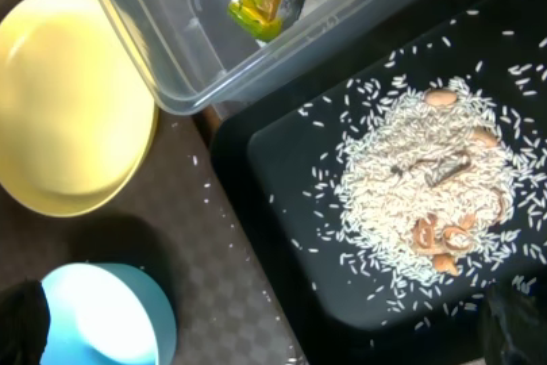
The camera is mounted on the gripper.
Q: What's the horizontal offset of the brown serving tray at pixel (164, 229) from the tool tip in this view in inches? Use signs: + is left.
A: 2.9
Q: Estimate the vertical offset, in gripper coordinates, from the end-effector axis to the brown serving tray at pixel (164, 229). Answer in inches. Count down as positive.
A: 4.7
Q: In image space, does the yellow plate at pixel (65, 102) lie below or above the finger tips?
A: above
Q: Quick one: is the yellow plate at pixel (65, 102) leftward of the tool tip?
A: yes
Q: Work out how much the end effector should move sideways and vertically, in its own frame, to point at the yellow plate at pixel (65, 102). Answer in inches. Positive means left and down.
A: (6.5, 1.5)
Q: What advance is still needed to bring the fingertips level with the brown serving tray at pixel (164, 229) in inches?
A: 8.5
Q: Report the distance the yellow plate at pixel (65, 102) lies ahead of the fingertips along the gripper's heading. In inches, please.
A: 11.2
